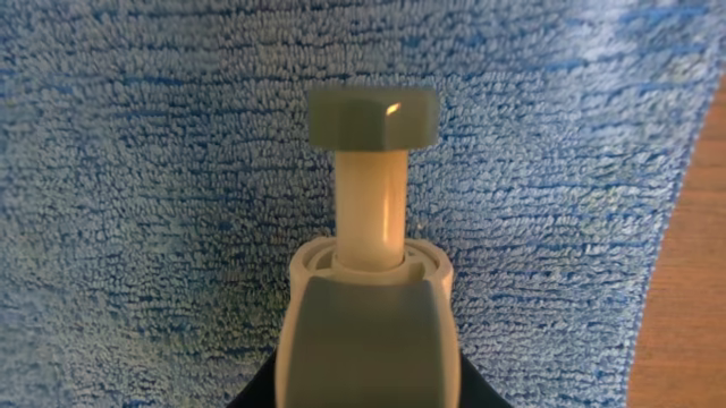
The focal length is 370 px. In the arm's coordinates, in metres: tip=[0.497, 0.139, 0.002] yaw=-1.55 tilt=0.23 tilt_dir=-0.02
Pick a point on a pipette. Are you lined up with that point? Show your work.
Pipette: at (369, 324)
Spot straight below the gripper: (356, 335)
Error right in the picture ≈ 0.003 m
Error up in the picture ≈ 0.021 m
Picture right, in the arm's axes = (cos(yaw), sin(yaw)) = (cos(-1.55), sin(-1.55)) = (0.021, -1.000)
Picture up, in the arm's axes = (-sin(yaw), cos(yaw)) = (1.000, 0.021)
Move = error right × picture right + error up × picture up = 0.003 × (0.021, -1.000) + 0.021 × (1.000, 0.021) = (0.021, -0.003) m
Goal = tip + move = (0.497, 0.139) + (0.021, -0.003) = (0.518, 0.136) m
Length of the move = √(0.021² + (-0.003)²) = 0.021 m
Lined up (within 0.02 m)? 0.021 ≥ 0.02, so no
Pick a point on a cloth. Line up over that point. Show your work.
Cloth: at (137, 170)
Spot straight below the gripper: (356, 335)
Error right in the picture ≈ -0.054 m
Error up in the picture ≈ 0.045 m
Picture right, in the arm's axes = (cos(yaw), sin(yaw)) = (cos(-1.55), sin(-1.55)) = (0.021, -1.000)
Picture up, in the arm's axes = (-sin(yaw), cos(yaw)) = (1.000, 0.021)
Move = error right × picture right + error up × picture up = -0.054 × (0.021, -1.000) + 0.045 × (1.000, 0.021) = (0.044, 0.055) m
Goal = tip + move = (0.497, 0.139) + (0.044, 0.055) = (0.541, 0.194) m
Length of the move = √(0.044² + 0.055²) = 0.070 m
Lined up already (within 0.02 m)? 0.070 ≥ 0.02, so no
